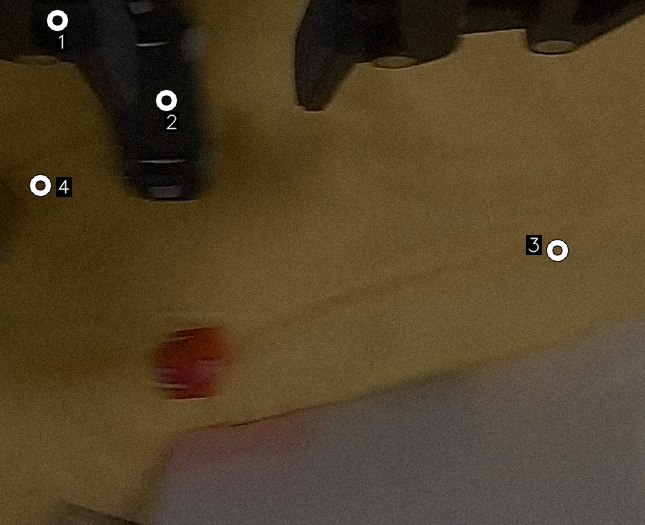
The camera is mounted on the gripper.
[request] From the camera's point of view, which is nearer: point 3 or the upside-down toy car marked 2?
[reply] upside-down toy car marked 2
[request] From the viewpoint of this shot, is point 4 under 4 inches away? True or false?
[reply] false
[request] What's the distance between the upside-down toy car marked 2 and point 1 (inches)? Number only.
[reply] 3.7
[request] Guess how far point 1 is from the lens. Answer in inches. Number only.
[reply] 3.8
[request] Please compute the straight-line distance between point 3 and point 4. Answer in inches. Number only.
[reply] 7.1
